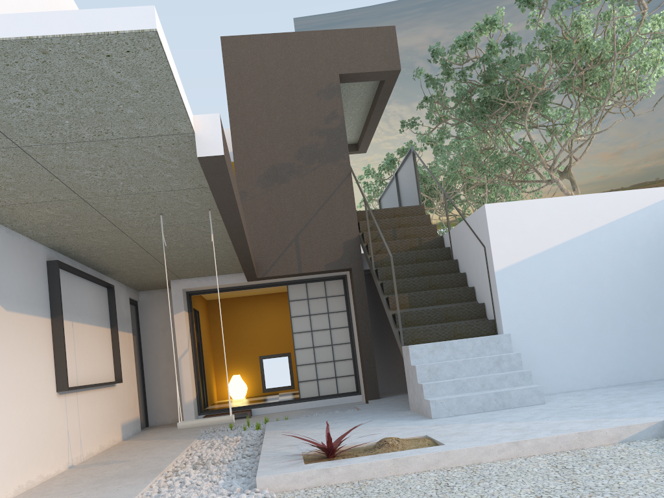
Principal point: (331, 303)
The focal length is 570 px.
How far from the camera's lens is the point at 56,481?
16.2 ft

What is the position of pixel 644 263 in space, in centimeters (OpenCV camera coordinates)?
(368, -46, 673)

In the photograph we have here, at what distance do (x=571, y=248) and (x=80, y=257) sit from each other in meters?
5.57

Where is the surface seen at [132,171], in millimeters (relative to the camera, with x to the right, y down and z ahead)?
(-1348, -890, 3871)

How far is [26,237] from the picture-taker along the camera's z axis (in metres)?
5.20

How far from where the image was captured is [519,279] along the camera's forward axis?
657 cm

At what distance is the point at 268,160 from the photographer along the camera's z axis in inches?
339

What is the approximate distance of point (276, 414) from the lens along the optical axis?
8.57m

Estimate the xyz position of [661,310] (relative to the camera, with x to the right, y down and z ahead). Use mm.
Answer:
(3845, 84, 6688)

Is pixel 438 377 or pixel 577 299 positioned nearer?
pixel 438 377

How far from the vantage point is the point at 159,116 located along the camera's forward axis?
3094mm

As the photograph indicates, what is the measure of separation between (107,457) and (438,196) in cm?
1172

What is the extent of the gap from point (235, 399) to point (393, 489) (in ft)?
26.8

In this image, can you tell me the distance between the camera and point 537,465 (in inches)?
143

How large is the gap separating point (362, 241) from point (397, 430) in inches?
156

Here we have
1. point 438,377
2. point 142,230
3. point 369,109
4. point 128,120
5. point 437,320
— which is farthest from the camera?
point 369,109

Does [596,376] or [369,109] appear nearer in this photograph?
[596,376]

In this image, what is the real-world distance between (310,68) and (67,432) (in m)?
6.26

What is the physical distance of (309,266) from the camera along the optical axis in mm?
8523

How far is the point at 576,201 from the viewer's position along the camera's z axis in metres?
6.73

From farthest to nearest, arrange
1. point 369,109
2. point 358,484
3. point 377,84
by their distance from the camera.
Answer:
point 369,109 → point 377,84 → point 358,484

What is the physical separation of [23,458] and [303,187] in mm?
5392
